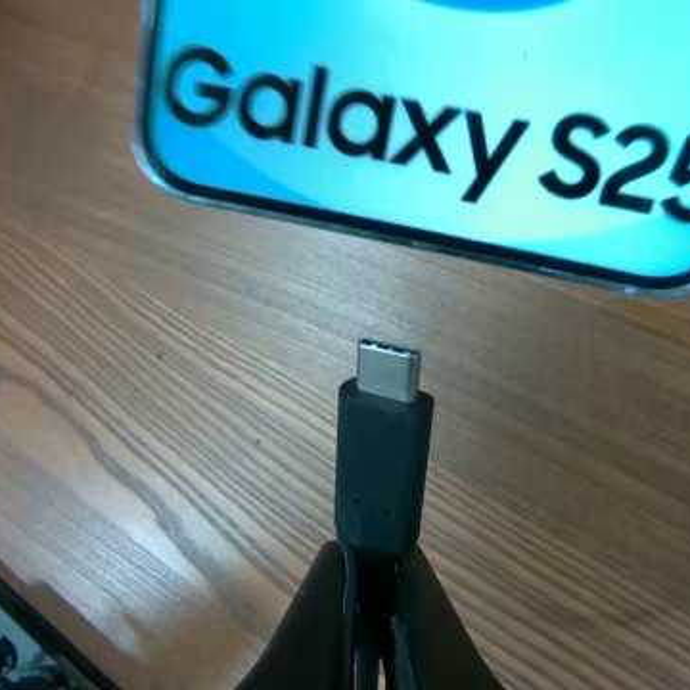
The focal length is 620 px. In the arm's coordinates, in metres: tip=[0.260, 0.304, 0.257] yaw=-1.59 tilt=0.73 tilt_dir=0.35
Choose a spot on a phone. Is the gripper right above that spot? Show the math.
Phone: pixel (535, 135)
Where the gripper would land: (525, 520)
Error right in the image: about 0.029 m
Error up in the image: about 0.051 m
Image right, in the arm's axes = (cos(yaw), sin(yaw)) = (cos(-1.59), sin(-1.59)) = (-0.019, -1.000)
Image up, in the arm's axes = (-sin(yaw), cos(yaw)) = (1.000, -0.019)
Move = error right * image right + error up * image up = 0.029 * (-0.019, -1.000) + 0.051 * (1.000, -0.019) = (0.050, -0.030) m
Goal = tip + move = (0.260, 0.304) + (0.050, -0.030) = (0.310, 0.274) m
Length of the move = sqrt(0.050^2 + (-0.030)^2) = 0.058 m
Lined up (within 0.02 m)? 0.058 >= 0.02, so no
